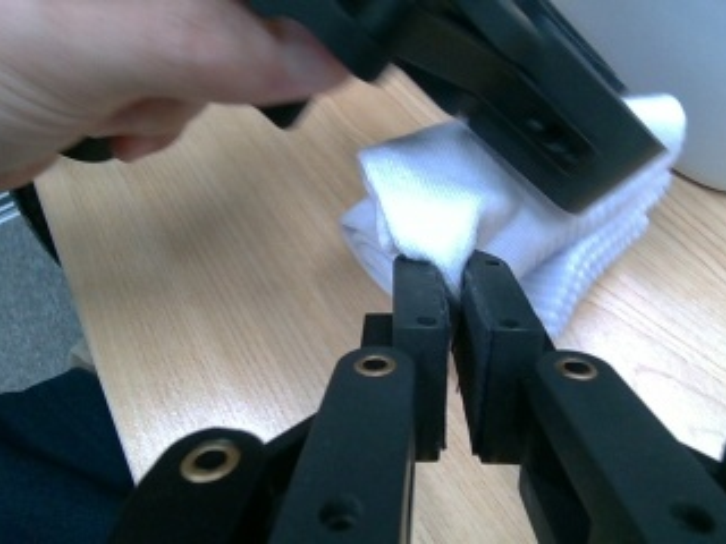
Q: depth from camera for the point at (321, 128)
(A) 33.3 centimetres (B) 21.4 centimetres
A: (B) 21.4 centimetres
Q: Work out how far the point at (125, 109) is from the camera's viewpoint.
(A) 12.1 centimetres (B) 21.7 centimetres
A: (A) 12.1 centimetres
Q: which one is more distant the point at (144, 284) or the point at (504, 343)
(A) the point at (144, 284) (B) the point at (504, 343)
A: (A) the point at (144, 284)
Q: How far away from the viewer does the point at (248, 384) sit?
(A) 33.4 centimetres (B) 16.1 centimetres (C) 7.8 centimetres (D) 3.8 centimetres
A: (B) 16.1 centimetres
